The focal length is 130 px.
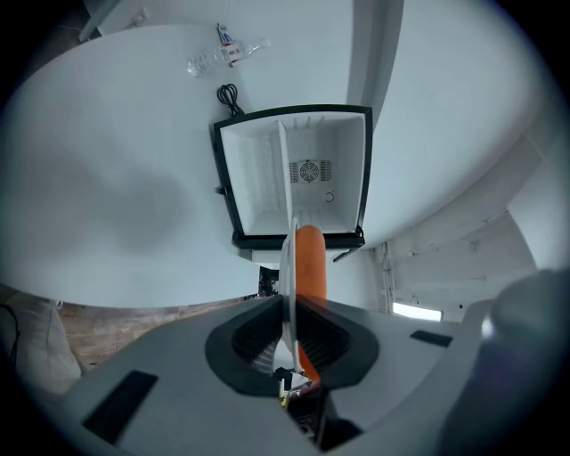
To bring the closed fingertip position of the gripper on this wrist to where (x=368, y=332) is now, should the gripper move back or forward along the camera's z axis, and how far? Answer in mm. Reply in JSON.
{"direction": "back", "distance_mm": 63}

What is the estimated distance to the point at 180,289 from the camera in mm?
245

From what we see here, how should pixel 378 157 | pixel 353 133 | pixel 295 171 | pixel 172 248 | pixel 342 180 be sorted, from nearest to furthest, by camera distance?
1. pixel 172 248
2. pixel 353 133
3. pixel 342 180
4. pixel 295 171
5. pixel 378 157

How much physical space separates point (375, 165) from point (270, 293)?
87.91 inches

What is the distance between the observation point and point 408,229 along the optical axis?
81.86 inches

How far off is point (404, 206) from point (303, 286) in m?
1.981

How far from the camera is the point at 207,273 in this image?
346 millimetres

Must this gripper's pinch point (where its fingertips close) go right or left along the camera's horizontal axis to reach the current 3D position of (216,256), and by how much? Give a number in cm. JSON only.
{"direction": "left", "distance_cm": 23.0}

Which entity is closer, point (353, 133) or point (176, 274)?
point (176, 274)

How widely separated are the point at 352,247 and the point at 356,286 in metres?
3.500

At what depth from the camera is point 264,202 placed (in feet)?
2.137

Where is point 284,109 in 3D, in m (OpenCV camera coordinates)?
(-0.003, -0.318, 0.291)

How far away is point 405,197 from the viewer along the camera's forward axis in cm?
120.8

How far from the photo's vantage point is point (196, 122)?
0.275m

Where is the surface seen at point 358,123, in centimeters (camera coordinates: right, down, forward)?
(20.5, -29.9, 29.5)

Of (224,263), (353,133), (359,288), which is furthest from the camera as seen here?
(359,288)

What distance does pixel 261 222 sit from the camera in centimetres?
56.3

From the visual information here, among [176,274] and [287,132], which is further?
[287,132]

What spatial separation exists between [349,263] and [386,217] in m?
1.986

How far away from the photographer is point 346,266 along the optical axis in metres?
3.329

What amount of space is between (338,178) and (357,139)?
218mm

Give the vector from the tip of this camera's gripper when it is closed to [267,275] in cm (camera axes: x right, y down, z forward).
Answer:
(-31.2, 73.7, 207.3)

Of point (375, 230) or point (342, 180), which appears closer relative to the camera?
point (342, 180)

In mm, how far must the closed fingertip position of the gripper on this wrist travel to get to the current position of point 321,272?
39

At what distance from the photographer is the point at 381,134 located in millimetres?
627

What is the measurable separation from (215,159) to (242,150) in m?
0.118

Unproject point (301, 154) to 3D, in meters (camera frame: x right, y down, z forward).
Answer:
(0.067, -0.317, 0.527)
